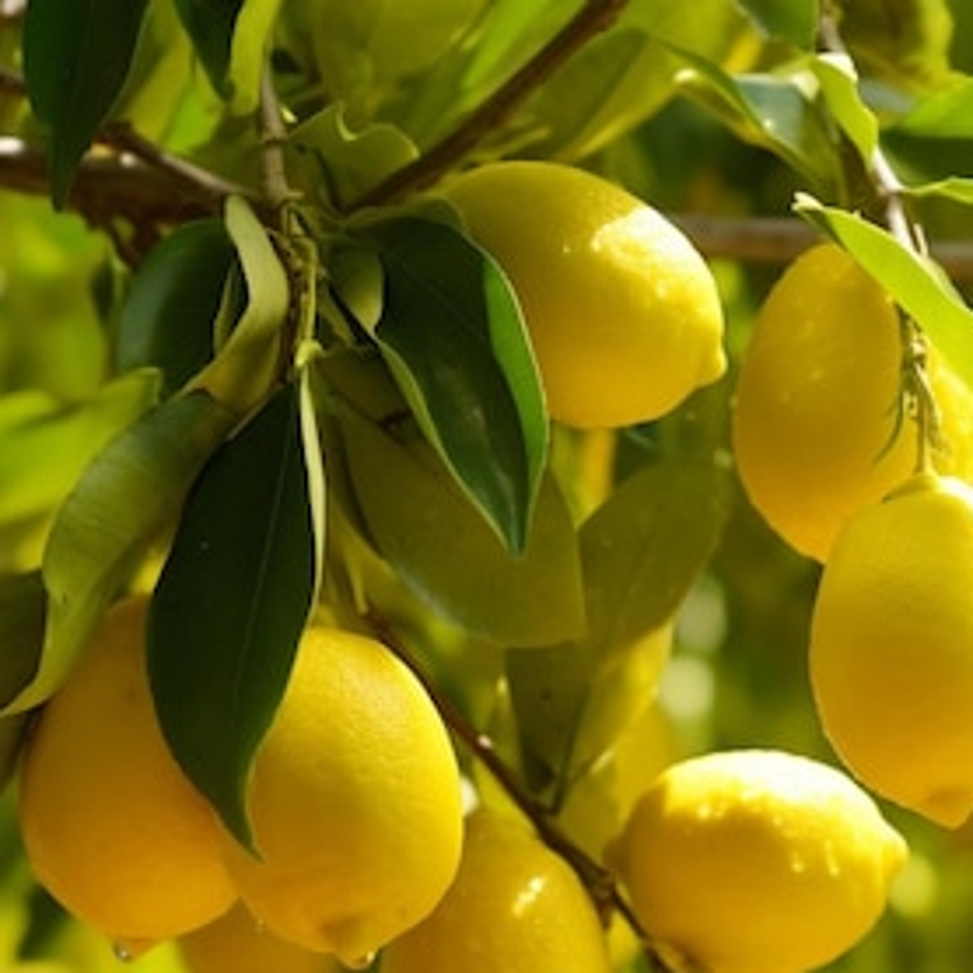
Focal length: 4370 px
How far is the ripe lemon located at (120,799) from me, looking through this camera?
106.8 cm
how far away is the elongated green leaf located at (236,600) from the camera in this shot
104.5 cm
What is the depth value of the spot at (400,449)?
114.0 cm
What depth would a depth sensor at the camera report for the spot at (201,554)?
105.6 cm
